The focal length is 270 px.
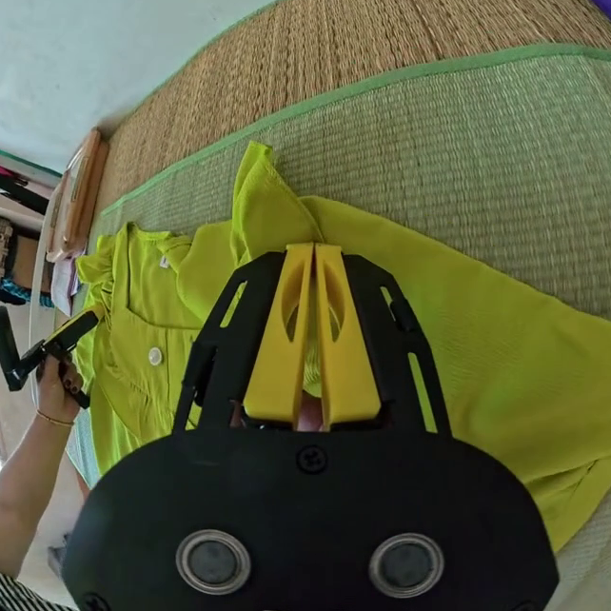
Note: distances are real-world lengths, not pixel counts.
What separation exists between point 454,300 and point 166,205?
35.5 cm

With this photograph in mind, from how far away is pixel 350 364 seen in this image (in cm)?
7.4

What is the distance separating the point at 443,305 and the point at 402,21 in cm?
26.9

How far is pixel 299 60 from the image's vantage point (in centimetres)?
20.8

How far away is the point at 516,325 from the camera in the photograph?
0.12 meters

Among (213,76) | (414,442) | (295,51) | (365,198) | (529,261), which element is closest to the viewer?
(414,442)

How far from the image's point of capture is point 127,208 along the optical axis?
398mm

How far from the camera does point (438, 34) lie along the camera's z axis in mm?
133

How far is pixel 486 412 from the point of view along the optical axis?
0.13 metres

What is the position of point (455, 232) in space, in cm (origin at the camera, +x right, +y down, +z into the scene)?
(9.3, -4.2, 14.4)

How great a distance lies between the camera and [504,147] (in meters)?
0.12

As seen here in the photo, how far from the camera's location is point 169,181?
1.043 feet

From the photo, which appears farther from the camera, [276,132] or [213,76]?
[213,76]

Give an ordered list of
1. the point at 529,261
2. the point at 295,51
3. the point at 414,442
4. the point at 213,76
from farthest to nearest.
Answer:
the point at 213,76 > the point at 295,51 > the point at 529,261 > the point at 414,442

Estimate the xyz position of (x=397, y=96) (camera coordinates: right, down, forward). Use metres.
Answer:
(0.073, -0.160, 0.157)

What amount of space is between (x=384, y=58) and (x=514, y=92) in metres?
0.12

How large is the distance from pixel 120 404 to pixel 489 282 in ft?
1.62

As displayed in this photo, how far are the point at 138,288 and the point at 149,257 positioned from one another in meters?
0.05

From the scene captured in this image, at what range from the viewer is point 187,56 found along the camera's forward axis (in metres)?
0.34

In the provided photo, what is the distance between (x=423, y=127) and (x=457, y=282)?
0.11 m

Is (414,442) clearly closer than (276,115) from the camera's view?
Yes

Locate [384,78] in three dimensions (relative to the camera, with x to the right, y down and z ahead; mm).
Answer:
(67, -185, 161)

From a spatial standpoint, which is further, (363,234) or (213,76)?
(213,76)
